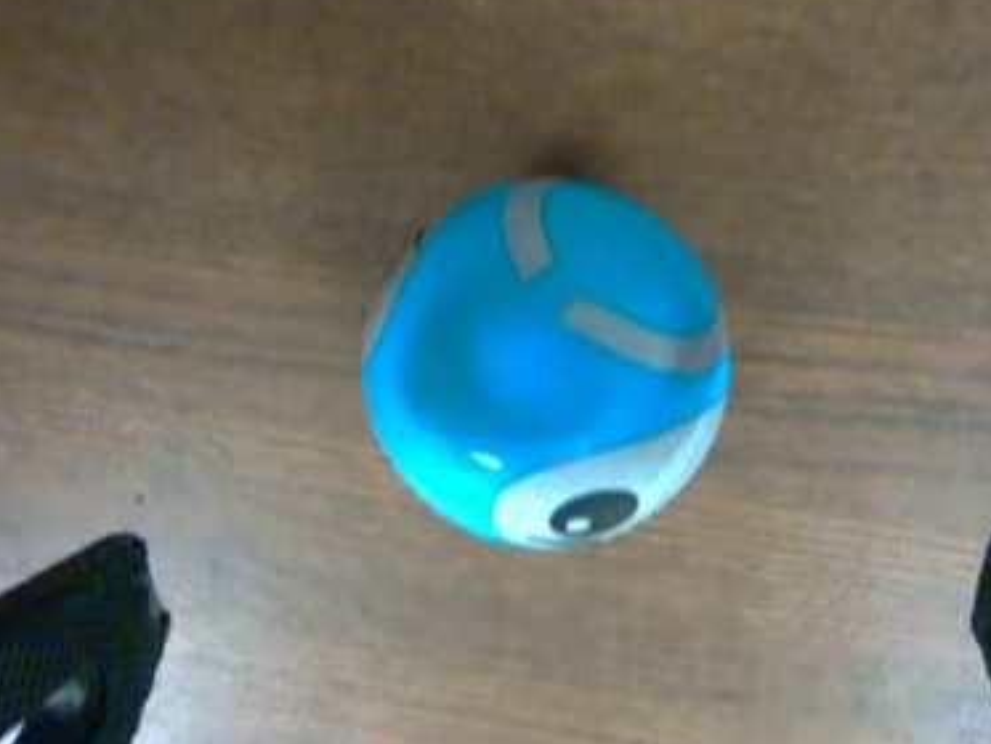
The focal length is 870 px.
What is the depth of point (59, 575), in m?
0.080
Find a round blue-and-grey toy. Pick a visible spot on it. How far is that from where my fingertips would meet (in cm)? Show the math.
Where the fingertips would meet: at (566, 578), depth ≈ 9.5 cm
Round blue-and-grey toy: at (548, 360), depth ≈ 12.0 cm
Ahead = object depth - fingertip depth = 12.0 - 9.5 = 2.5 cm
Right of the fingertips ≈ -0.3 cm
Down from the fingertips ≈ -2.2 cm
Distance = √(ahead² + right² + down²) = √(2.5² + (-0.3)² + (-2.2)²) = 3.3 cm
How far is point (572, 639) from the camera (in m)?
0.181
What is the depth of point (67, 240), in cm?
18.6
